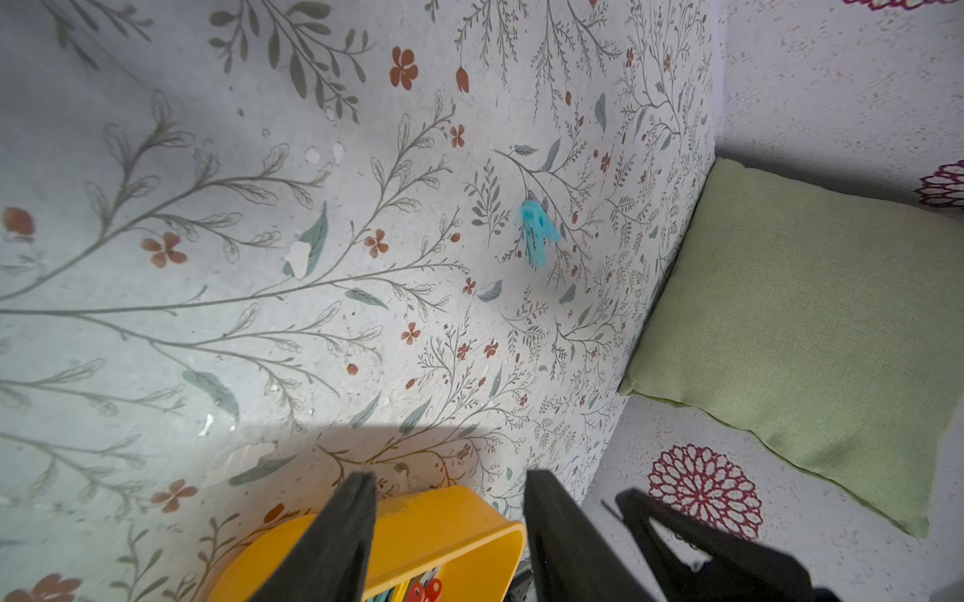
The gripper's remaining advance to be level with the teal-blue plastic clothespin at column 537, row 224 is 20.5 centimeters.
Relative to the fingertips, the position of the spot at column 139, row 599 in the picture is lower.
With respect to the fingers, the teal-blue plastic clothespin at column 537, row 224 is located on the right.
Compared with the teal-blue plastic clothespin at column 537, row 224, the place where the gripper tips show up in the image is lower.
